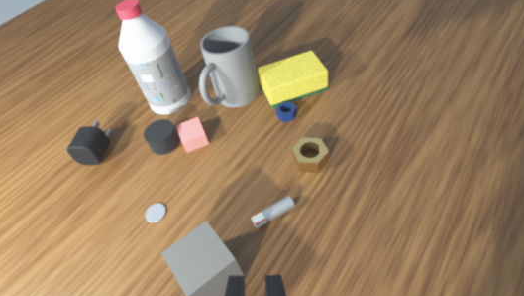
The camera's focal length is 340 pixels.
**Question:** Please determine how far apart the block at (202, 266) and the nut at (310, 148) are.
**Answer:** 0.200 m or so.

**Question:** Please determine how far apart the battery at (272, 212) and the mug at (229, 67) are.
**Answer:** 0.205 m or so.

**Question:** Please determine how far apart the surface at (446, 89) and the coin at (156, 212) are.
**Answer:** 0.418 m or so.

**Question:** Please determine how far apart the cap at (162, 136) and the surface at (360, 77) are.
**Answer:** 0.304 m or so.

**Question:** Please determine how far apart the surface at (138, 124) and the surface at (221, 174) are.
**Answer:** 0.180 m or so.

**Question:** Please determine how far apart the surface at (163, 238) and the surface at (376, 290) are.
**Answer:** 0.232 m or so.

